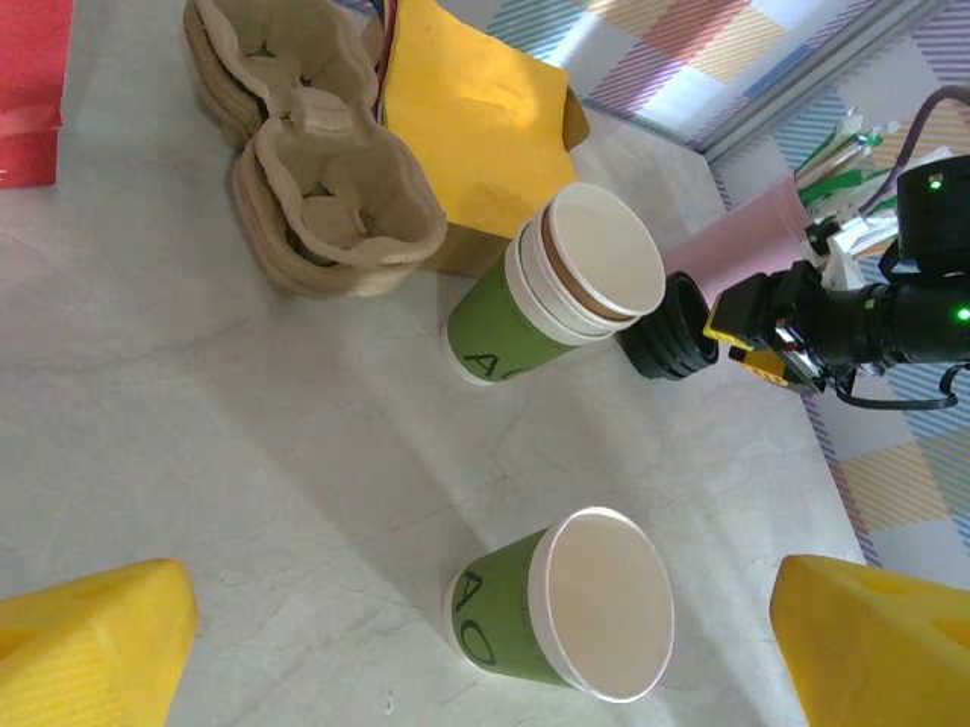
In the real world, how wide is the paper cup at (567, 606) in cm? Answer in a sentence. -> I'd say 11.4 centimetres.
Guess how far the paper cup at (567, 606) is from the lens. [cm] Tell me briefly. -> 32.7 centimetres or so.
